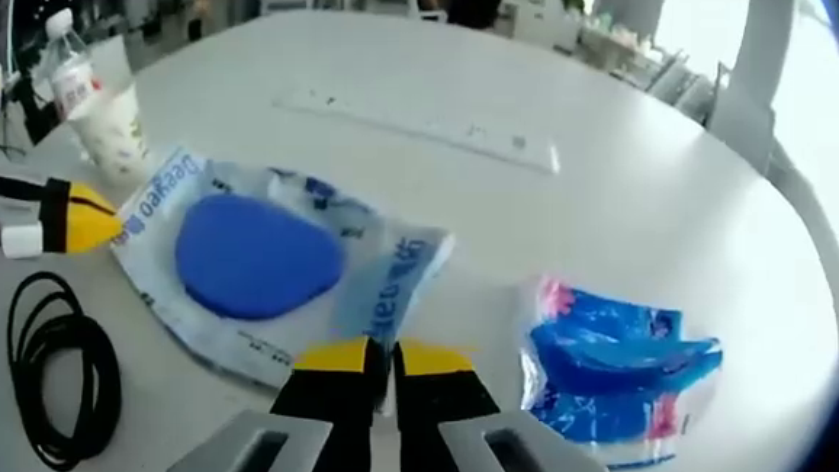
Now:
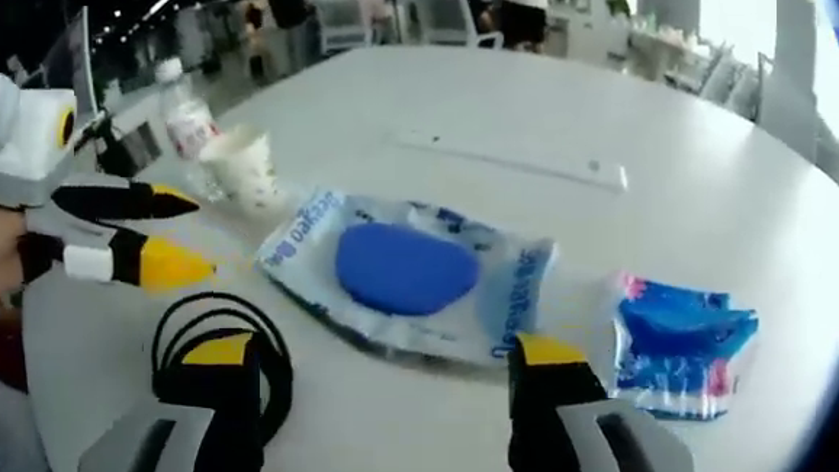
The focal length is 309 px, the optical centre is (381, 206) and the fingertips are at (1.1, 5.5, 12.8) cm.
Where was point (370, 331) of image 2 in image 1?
[192, 339]
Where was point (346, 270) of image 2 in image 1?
[183, 254]
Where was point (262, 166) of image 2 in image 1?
[126, 125]
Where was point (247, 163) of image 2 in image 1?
[108, 121]
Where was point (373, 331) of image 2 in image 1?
[195, 339]
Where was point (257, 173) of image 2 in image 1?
[121, 133]
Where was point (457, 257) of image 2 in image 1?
[320, 245]
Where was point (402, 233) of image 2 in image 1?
[261, 209]
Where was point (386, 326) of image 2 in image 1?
[213, 332]
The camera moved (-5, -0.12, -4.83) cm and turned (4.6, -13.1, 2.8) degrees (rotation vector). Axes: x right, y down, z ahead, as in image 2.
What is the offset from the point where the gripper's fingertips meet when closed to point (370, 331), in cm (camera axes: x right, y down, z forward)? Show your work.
Match in image 1: (192, 339)
Lens distortion: too large to triangulate
Depth by eye ≈ 17.4 cm
Right of the camera ≈ -0.7 cm
Down from the camera ≈ 7.5 cm
From the fingertips = (right, down, depth) − fingertips = (-0.7, 7.5, 17.4) − (1.1, 5.5, 12.8) = (-1.8, 2.0, 4.6) cm
Between the fingers? no
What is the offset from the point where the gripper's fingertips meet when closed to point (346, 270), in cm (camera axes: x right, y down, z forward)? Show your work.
Match in image 1: (183, 254)
Lens distortion: too large to triangulate
Depth by eye ≈ 21.6 cm
Right of the camera = (x − centre x) × depth ÷ focal length = (346 − 381) × 21.6 ÷ 309 = -2.4 cm
Down from the camera = (y − centre y) × depth ÷ focal length = (270 − 206) × 21.6 ÷ 309 = 4.5 cm
From the fingertips = (right, down, depth) − fingertips = (-2.4, 4.5, 21.6) − (1.1, 5.5, 12.8) = (-3.5, -1.0, 8.8) cm
Between the fingers? no
